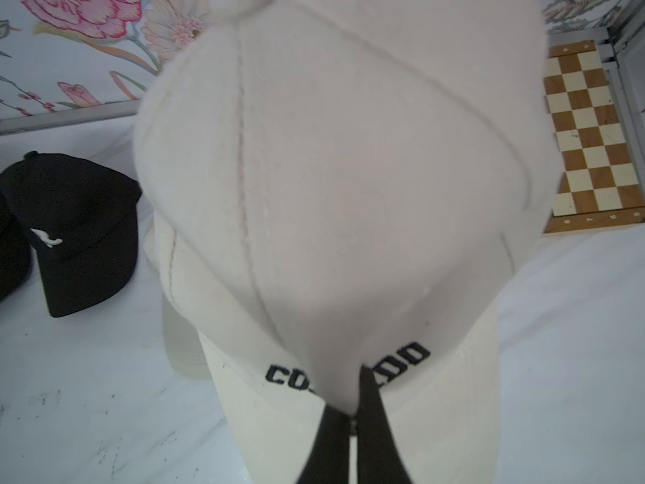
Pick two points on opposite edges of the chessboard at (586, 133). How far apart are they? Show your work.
True span ≈ 23.8 cm
Endpoints: (576, 42), (597, 227)
Apparent span = √((597 - 576)² + (227 - 42)²) = 186 px
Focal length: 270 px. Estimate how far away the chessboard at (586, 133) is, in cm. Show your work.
Depth = focal length · true span / apparent span = 270 · 23.8 / 186 = 34.5 cm
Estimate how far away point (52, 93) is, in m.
0.477
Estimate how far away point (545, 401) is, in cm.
32.3
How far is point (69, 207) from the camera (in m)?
0.368
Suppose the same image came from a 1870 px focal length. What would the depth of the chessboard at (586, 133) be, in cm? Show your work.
Depth = focal length · true span / apparent span = 1870 · 23.8 / 186 = 239.3 cm
